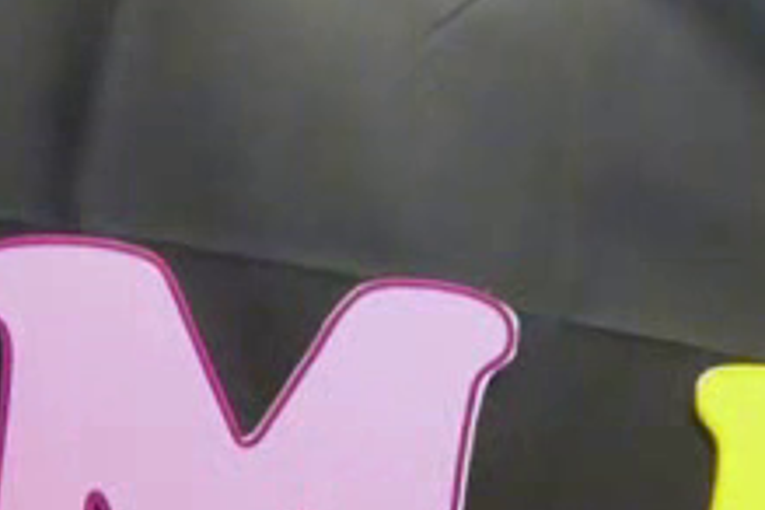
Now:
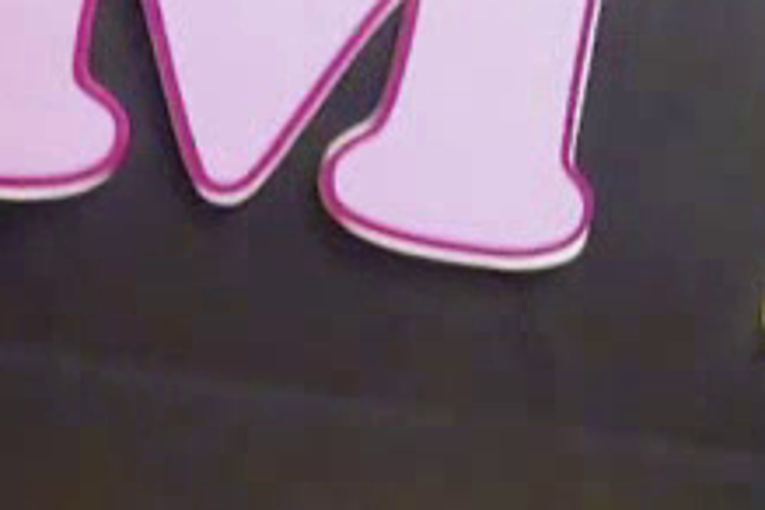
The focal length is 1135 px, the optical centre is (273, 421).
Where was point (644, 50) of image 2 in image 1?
[516, 508]
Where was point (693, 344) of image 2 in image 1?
out of view
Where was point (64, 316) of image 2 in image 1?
out of view
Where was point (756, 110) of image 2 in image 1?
out of view
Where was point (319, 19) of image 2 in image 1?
out of view
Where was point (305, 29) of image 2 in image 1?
out of view
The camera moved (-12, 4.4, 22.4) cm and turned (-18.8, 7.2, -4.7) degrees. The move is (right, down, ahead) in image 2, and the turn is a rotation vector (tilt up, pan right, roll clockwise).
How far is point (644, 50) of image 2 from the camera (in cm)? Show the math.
In image 1: (516, 508)
Lens distortion: too large to triangulate
Estimated depth ≈ 50.6 cm
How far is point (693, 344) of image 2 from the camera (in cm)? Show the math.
In image 1: out of view, so can't triangulate
Estimated depth ≈ 57.1 cm
